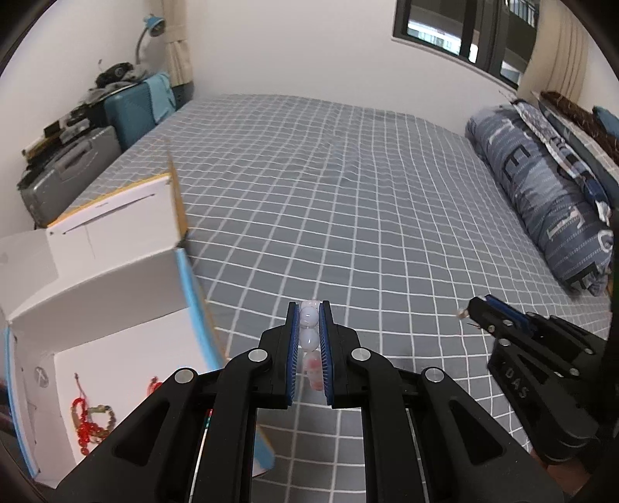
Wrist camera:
The estimated depth of the surface at (400, 355) from the camera is 11 inches.
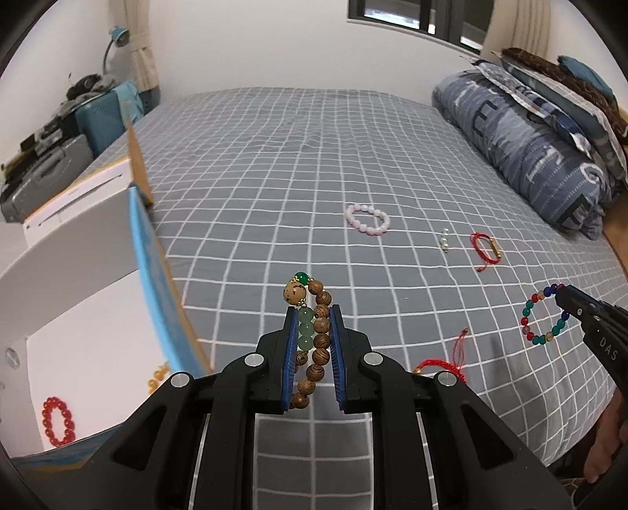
The estimated depth of the surface at (253, 232) from the camera is 13 inches.
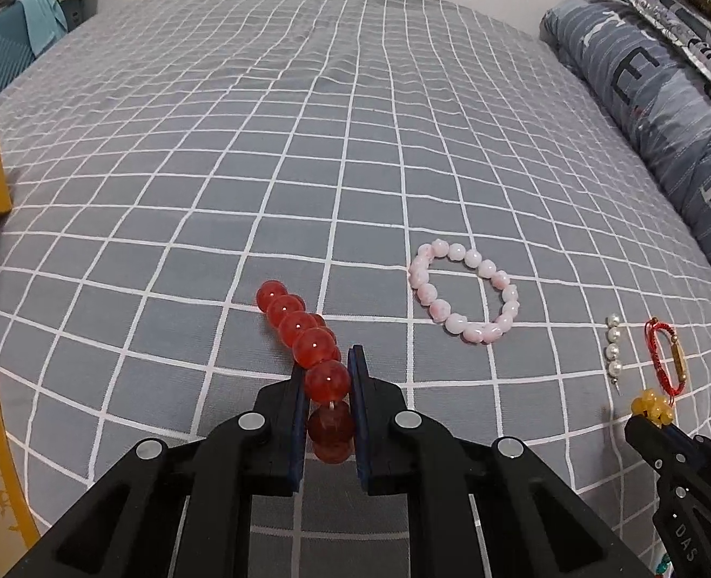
The estimated depth of the surface at (368, 97) from the camera is 14 inches.
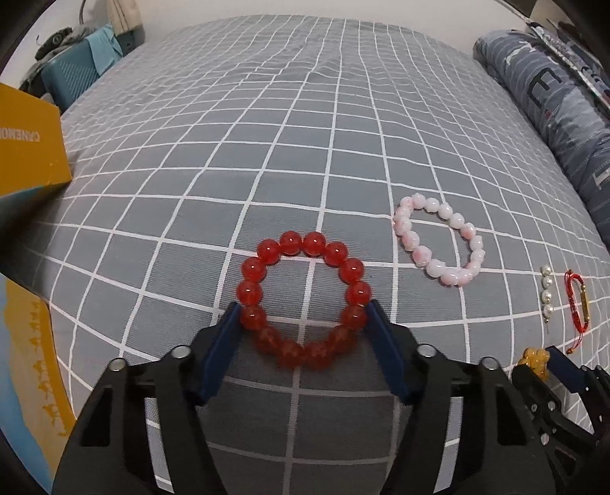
The estimated depth of the surface at (114, 342) from the camera is 4 inches.
